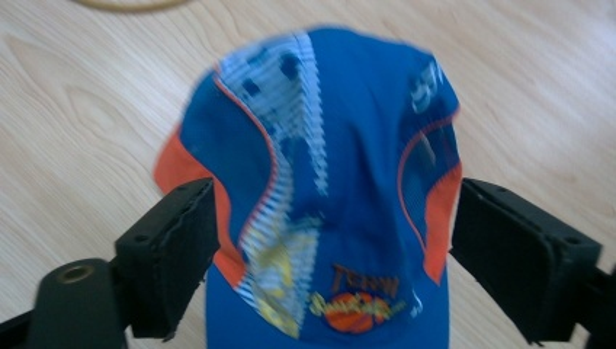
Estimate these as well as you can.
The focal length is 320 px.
What is the depth value of the point at (592, 207)?
1. 0.127 meters 2. 0.268 meters
2.
how far past the point at (122, 21) is the point at (545, 115), depth-wise
1. 0.089 meters 2. 0.013 meters 3. 0.046 meters 4. 0.024 meters
3.
Could you estimate how far the point at (526, 156) is from the camera?
1. 0.159 meters 2. 0.270 meters
2.
How far off is the point at (545, 115) from the point at (115, 115)?
1. 0.839 meters 2. 1.284 meters 3. 0.548 meters 4. 0.358 meters
4.
What depth would a depth sensor at the camera report for the point at (124, 137)?
1. 0.607 meters 2. 0.129 meters 3. 0.362 meters 4. 0.216 meters
4.
Report the depth value at the point at (53, 175).
1. 0.336 meters 2. 0.202 meters
2.
